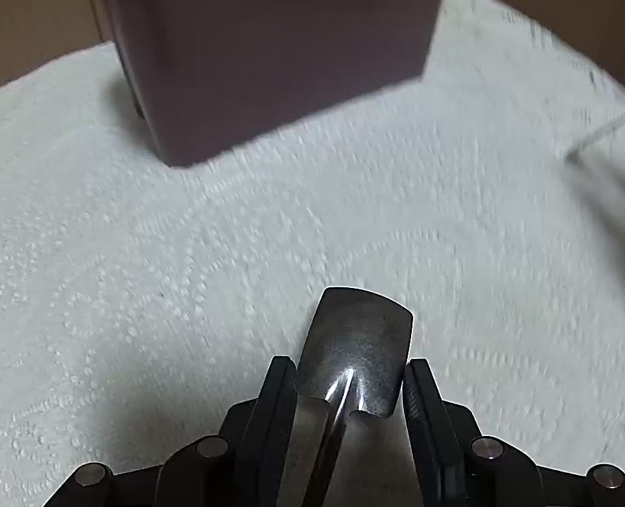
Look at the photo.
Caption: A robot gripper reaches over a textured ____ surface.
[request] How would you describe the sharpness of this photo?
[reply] Somewhat soft and grainy
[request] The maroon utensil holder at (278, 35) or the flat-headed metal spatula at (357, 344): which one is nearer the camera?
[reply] the flat-headed metal spatula
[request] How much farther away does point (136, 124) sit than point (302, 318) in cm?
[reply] ~7.6 cm
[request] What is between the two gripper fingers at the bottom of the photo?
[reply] It is a metal tool with a flat, rounded-rectangular head and a thin handle, like a small spatula.
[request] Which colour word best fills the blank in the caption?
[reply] White
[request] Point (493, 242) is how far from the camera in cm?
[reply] ~18.9 cm
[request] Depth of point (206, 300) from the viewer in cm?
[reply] ~17.8 cm
